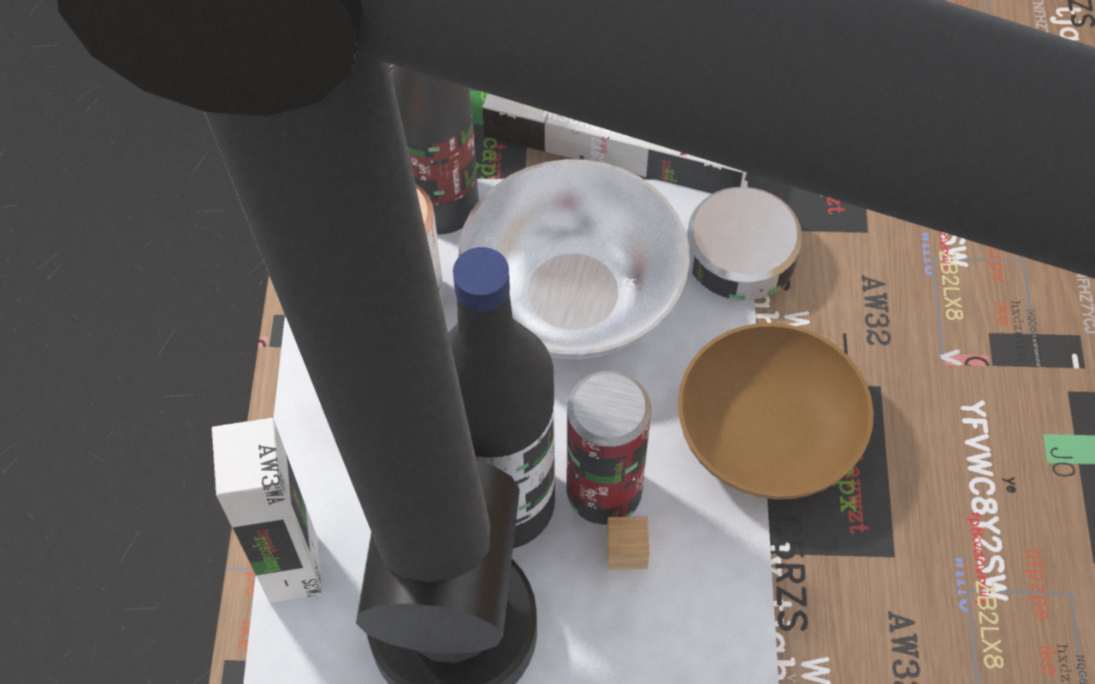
(1) What distance separates the cube @ [628, 543] from the camera? In centimetres, please.
Solution: 101.8 cm.
(2) For this image, determine the depth of the bowl @ [775, 410]. In centimetres, please.
Solution: 109.2 cm.
(3) Please tell me the depth of pixel [511, 606] as seen from the camera. In centimetres, please.
Solution: 98.9 cm.
(4) Which object has the greater depth, pixel [473, 474] or the can @ [743, 243]?
Solution: The can @ [743, 243].
